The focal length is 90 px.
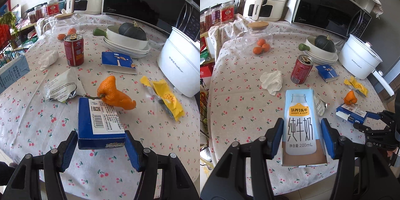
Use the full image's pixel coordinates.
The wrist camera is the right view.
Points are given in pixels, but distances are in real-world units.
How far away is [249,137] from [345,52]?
53.8cm

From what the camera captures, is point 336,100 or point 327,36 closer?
point 336,100

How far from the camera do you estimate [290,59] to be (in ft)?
1.204

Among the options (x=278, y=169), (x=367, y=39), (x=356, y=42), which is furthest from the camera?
(x=367, y=39)

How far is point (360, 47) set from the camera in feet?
1.058

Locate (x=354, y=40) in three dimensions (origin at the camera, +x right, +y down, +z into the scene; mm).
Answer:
(262, -284, 334)

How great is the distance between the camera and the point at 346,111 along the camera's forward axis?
24.6 centimetres

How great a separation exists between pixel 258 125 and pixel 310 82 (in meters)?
0.220

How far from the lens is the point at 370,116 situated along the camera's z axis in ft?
0.741

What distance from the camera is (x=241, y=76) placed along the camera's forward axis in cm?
26.1

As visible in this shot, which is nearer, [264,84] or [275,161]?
[275,161]

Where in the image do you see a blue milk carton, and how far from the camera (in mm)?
(300,123), 107 mm

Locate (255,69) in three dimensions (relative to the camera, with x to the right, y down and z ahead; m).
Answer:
(-0.155, -0.103, 0.290)

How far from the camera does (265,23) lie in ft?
0.872

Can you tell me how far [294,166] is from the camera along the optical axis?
0.076 meters

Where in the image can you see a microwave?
(329,17)

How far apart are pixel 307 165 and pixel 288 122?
5.4cm

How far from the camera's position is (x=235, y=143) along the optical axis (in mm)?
64

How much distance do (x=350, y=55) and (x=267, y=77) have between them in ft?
1.302
